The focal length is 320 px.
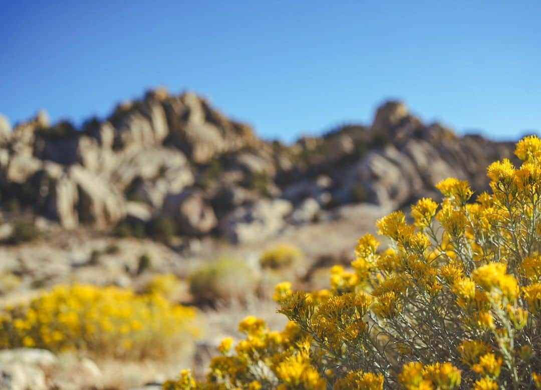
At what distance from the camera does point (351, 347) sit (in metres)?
1.53

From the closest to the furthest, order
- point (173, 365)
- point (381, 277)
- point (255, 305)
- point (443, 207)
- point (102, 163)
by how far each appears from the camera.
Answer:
1. point (443, 207)
2. point (381, 277)
3. point (173, 365)
4. point (255, 305)
5. point (102, 163)

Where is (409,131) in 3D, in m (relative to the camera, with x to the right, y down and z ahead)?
(20.04, -9.13, 46.06)

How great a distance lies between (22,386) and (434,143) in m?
46.1

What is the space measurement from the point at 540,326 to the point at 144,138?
49.9 m

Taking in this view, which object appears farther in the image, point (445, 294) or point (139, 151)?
point (139, 151)

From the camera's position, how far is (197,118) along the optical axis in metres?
52.4

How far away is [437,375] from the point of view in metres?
1.08

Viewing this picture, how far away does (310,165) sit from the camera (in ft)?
151

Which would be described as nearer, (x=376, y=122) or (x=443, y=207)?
(x=443, y=207)

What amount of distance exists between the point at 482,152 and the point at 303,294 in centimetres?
4964

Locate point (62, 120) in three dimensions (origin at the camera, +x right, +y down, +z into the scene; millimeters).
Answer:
(-30735, -10985, 47188)

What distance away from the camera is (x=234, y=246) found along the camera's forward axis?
24.5 meters

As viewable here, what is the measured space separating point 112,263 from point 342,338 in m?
20.5

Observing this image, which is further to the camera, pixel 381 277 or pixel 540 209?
pixel 381 277

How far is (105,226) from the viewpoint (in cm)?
3086

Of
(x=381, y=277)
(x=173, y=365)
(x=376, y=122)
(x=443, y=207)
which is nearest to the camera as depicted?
(x=443, y=207)

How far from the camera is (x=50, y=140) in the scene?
41.9 meters

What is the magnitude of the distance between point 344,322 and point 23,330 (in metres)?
5.38

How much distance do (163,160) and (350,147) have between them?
88.9 ft

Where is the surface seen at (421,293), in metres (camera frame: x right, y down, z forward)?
(0.71, 0.47, 1.50)

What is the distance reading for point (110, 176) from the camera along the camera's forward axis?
39.9 meters

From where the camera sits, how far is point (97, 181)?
3338 cm
